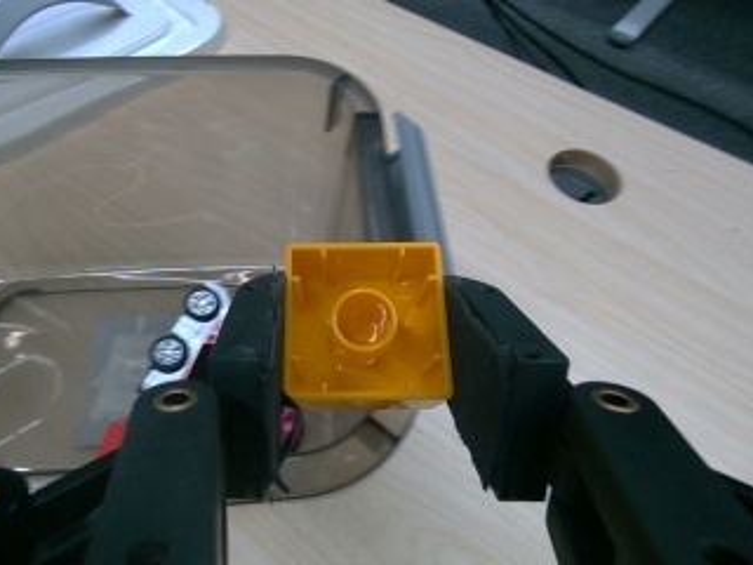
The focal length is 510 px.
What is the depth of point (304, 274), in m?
0.112
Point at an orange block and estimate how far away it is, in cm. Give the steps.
Pixel: (365, 356)
Edge pixels: (367, 243), (367, 408)
Apparent size = 408 - 243 = 165 px
Actual size ≈ 3.3 cm
Depth = focal length · actual size / apparent size = 510 · 3.3 / 165 = 10.2 cm
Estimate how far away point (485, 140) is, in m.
0.364
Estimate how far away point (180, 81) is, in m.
0.205
